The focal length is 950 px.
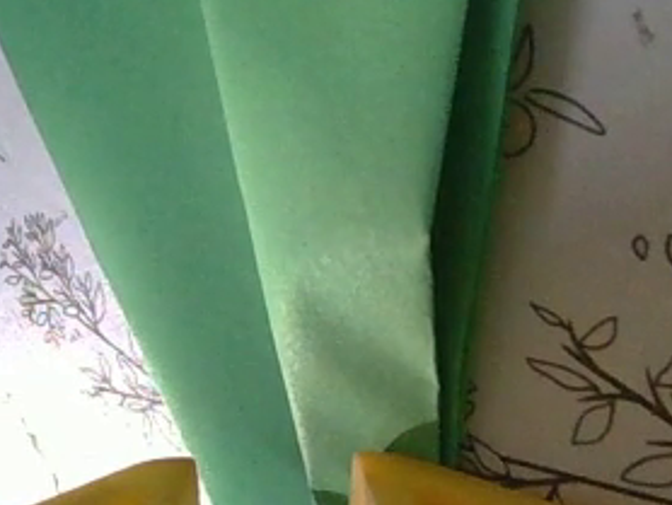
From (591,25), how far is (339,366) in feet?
0.130

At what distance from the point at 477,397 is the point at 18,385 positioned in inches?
3.15

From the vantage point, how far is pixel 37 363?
13.6 cm

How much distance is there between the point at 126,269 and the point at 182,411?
0.71 inches

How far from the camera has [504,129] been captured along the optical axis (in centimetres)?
7.9

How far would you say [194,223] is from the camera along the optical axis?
105 mm

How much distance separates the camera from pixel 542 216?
0.079 m

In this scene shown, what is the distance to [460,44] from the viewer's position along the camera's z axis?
0.251 feet

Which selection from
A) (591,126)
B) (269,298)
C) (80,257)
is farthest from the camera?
(80,257)

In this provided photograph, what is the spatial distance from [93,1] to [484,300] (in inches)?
2.20

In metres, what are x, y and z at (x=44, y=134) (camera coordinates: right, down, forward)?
(-0.037, -0.015, 0.117)

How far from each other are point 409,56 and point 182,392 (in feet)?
0.173

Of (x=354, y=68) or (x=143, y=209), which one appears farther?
(x=143, y=209)

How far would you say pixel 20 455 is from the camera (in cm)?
14.5

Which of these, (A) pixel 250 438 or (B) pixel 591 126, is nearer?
(B) pixel 591 126

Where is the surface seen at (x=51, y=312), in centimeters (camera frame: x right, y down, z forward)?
(-3.9, 0.8, 13.0)

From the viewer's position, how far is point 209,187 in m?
0.103

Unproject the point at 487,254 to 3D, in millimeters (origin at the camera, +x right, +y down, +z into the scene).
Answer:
(13, 0, 84)

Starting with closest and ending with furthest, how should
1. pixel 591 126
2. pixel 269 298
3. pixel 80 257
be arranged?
pixel 591 126 < pixel 269 298 < pixel 80 257

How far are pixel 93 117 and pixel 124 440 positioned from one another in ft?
0.143

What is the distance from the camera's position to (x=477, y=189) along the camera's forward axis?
0.265ft

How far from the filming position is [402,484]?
85 millimetres
